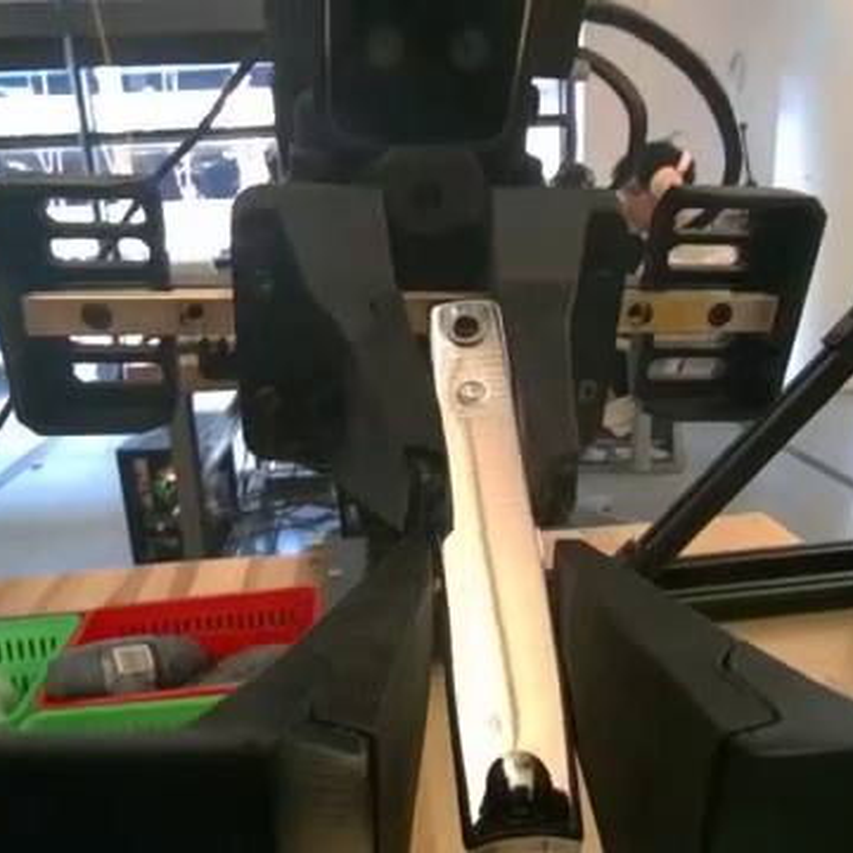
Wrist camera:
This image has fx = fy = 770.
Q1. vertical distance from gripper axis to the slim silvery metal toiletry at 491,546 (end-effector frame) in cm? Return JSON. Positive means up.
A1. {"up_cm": 0.8}

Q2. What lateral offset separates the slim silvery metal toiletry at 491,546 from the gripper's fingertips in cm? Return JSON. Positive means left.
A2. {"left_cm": 0.2}

